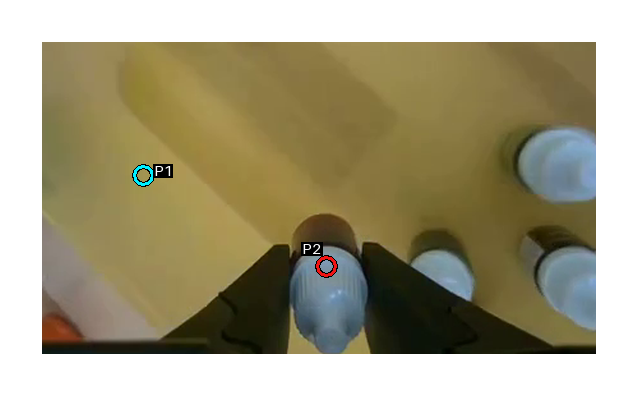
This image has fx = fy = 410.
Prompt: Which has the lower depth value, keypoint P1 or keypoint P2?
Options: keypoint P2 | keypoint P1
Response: keypoint P2

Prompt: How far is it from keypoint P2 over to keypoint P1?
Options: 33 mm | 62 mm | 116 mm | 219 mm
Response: 116 mm

